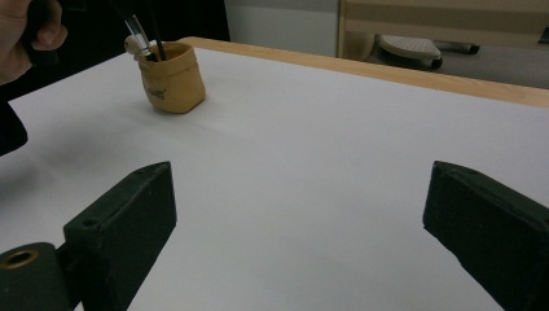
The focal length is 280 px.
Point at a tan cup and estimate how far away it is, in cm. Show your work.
Pixel: (174, 87)
Edge pixels: (143, 87), (198, 71)
Apparent span = sqrt((198 - 143)^2 + (87 - 71)^2) = 57 px
Physical span ≈ 7.7 cm
Distance = focal length * physical span / apparent span = 280 * 7.7 / 57 = 37.8 cm
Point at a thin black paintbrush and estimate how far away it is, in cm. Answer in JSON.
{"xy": [137, 31], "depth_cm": 33.3}
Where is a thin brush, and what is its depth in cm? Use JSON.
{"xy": [162, 55], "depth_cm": 38.2}
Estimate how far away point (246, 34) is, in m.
1.677
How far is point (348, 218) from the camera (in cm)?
23.7
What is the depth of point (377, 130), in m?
0.325
